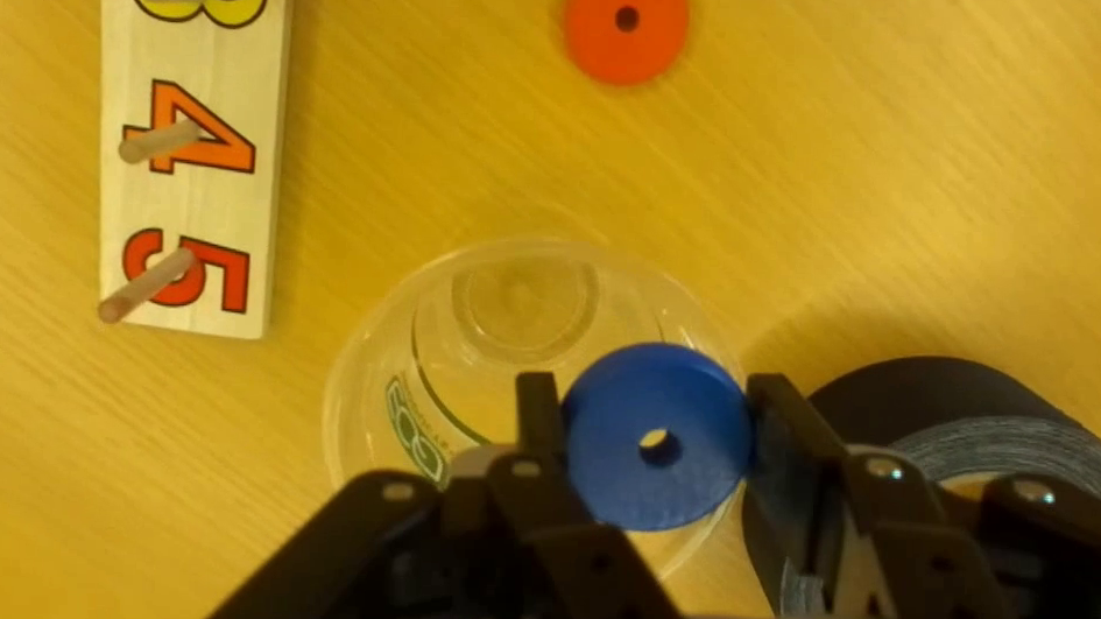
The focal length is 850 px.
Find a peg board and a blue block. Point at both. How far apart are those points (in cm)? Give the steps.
Peg board: pixel (217, 202), depth ≈ 26.8 cm
Blue block: pixel (654, 494), depth ≈ 16.3 cm
Difference across the image ≈ 13.7 cm
Depth difference = 26.8 − 16.3 = 10.5 cm
Total distance = √(difference across the image² + depth difference²) = √(13.7² + 10.5²) = 17.3 cm
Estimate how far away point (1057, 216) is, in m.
0.283
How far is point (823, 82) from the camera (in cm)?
26.9
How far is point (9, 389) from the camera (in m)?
0.303
